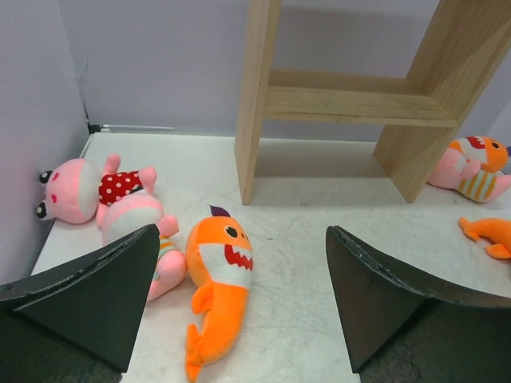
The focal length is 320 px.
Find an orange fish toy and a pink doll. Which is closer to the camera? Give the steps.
Orange fish toy: pixel (219, 247), depth ≈ 43.5 cm
Pink doll: pixel (78, 191), depth ≈ 52.8 cm
Comparison: 43.5 < 52.8
Closer to the camera: orange fish toy
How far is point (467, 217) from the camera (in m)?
0.708
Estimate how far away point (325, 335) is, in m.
0.467
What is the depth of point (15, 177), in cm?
48.7
